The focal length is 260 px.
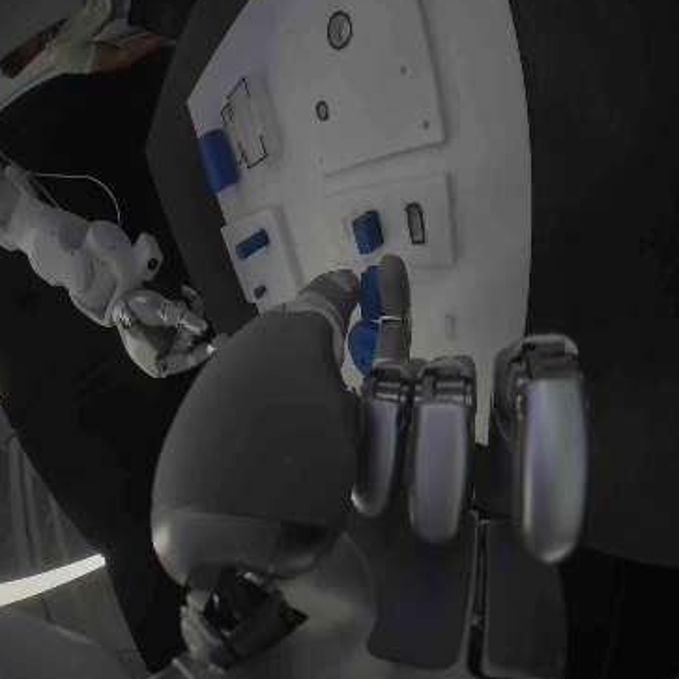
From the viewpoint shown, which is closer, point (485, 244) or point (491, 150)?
point (491, 150)

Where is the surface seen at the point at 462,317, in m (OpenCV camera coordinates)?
(0.097, -0.014, 0.186)

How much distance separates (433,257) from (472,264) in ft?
0.094

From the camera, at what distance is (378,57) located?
4.73 inches

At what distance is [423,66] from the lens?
0.358 feet

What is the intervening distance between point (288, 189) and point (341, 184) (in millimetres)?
70

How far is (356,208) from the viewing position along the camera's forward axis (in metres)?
0.192

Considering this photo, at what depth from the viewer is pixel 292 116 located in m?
0.192

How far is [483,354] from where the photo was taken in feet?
0.618

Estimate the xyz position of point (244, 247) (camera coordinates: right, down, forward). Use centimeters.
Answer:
(-10.4, -7.9, 25.8)

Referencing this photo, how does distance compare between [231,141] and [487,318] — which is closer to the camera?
[487,318]

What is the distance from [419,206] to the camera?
0.519ft

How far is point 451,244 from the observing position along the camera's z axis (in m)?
0.157

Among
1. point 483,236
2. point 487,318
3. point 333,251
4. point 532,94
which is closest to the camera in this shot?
point 532,94

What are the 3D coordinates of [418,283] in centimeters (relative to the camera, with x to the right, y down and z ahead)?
(6.4, -3.7, 20.0)

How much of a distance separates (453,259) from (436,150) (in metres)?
0.060

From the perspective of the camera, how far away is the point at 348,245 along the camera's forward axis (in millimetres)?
217

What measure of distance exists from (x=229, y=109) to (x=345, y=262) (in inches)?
7.26

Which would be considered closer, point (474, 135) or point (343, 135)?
point (474, 135)

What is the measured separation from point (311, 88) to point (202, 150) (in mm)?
167

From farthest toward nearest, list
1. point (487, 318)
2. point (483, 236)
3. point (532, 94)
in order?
point (487, 318), point (483, 236), point (532, 94)

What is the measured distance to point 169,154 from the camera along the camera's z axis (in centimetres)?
39.5

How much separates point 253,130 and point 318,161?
3.12 inches
